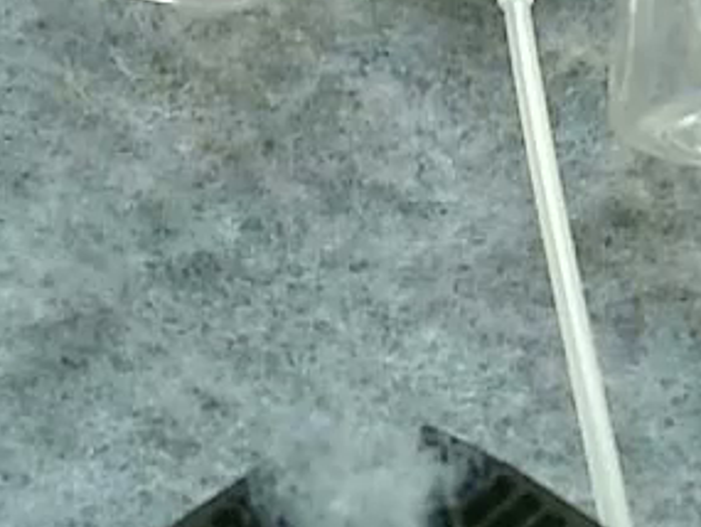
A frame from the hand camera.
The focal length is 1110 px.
[INFO] depth reading for the spot at pixel (343, 459) (cm): 12.9
[INFO] depth reading for the spot at pixel (630, 33) (cm): 12.0
[INFO] depth reading for the spot at pixel (195, 25) (cm): 14.4
[INFO] depth reading for the spot at pixel (279, 146) (cm): 14.1
[INFO] depth reading for the spot at pixel (466, 193) (cm): 13.9
[INFO] depth reading for the spot at pixel (343, 151) (cm): 14.1
